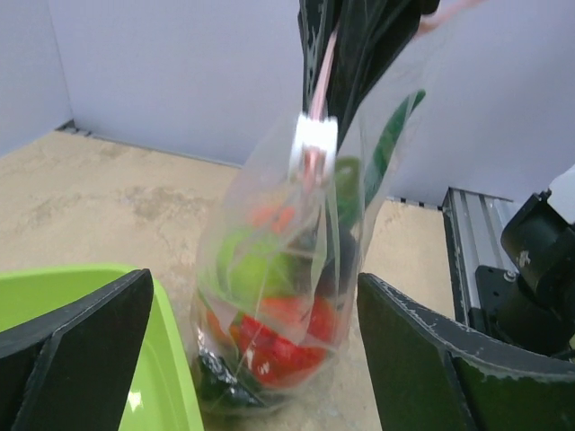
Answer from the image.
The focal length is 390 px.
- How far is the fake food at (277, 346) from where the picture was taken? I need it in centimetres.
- From where the picture was taken, the fake food at (277, 346) is about 23.4 cm away.
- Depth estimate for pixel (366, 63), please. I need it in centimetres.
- Pixel (366, 63) has a depth from the camera of 13.9 cm.
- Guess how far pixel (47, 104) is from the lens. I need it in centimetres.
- The distance from the camera to pixel (47, 104) is 70.2 cm.
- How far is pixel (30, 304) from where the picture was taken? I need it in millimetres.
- The estimated depth of pixel (30, 304) from the camera is 318 mm.
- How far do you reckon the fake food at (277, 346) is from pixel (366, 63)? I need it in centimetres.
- Taking depth into account, the fake food at (277, 346) and pixel (366, 63) are 16.7 cm apart.
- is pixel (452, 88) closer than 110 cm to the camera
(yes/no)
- Yes
